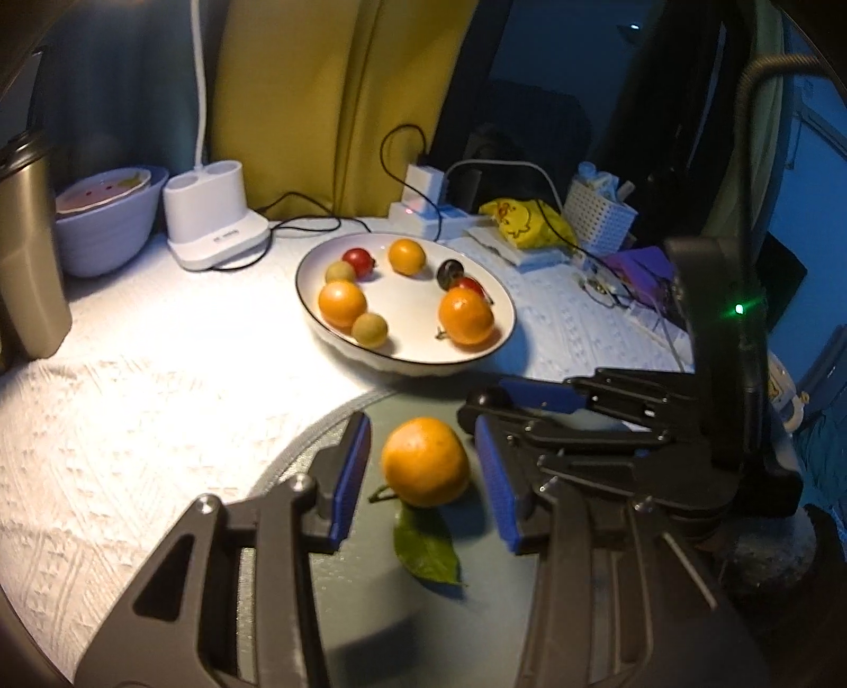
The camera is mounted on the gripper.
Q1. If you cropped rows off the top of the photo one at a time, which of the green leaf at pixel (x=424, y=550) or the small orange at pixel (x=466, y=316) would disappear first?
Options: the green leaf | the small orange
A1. the small orange

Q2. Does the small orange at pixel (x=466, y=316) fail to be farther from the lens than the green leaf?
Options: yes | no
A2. no

